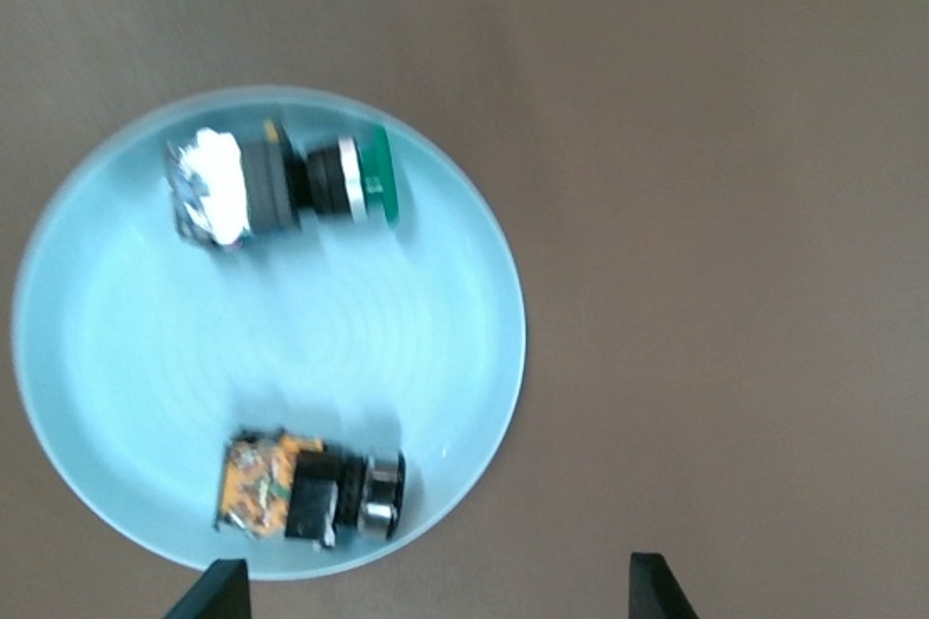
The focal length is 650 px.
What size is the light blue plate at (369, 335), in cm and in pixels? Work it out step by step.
Real size ≈ 18.5 cm
Edge pixels: (14, 332), (524, 332)
Apparent size = 524 - 14 = 510 px
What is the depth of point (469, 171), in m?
0.27
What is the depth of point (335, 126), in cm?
25.1
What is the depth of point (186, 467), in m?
0.26
